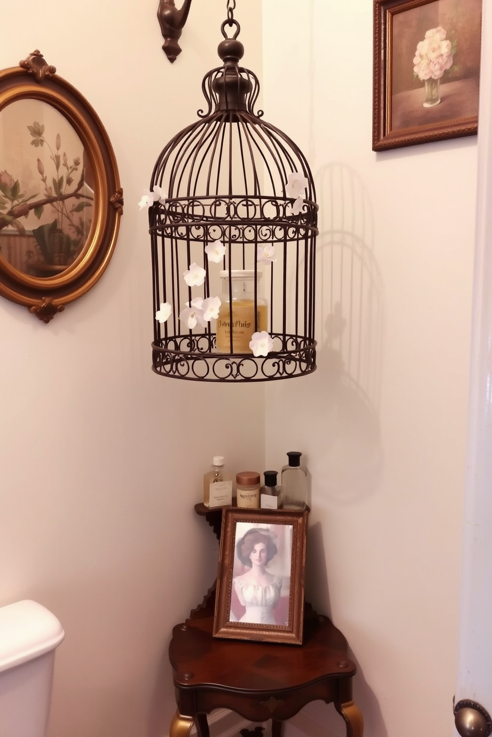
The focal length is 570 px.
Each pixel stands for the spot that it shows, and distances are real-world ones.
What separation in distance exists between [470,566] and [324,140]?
95 centimetres

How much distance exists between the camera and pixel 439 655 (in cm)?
112

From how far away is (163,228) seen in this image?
3.26 feet

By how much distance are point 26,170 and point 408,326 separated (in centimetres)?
76

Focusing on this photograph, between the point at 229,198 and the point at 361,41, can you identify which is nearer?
the point at 229,198

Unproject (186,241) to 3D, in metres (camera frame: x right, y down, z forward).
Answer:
(-0.12, -0.25, 1.15)

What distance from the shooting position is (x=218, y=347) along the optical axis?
1031 mm

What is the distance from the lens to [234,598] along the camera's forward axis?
127cm

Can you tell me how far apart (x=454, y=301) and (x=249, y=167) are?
2.02 ft

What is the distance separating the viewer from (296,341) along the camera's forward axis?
1107 mm

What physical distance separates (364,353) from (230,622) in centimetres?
65

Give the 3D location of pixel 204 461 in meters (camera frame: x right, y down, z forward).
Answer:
(-0.10, 0.22, 1.38)

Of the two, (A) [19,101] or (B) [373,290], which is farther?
(B) [373,290]

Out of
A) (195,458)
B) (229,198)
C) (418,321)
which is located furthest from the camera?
(195,458)

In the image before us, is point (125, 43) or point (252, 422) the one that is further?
point (252, 422)

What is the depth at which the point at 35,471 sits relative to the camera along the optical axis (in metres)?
1.08

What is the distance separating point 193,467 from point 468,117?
3.00ft

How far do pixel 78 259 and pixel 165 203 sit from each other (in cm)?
22

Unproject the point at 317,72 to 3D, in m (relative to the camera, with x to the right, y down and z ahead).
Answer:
(0.16, -0.64, 1.24)

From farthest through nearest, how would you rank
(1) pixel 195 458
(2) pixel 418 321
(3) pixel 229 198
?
(1) pixel 195 458 > (2) pixel 418 321 > (3) pixel 229 198

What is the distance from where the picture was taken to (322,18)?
122 centimetres

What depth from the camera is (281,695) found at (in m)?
1.09

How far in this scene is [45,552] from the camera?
1.11m
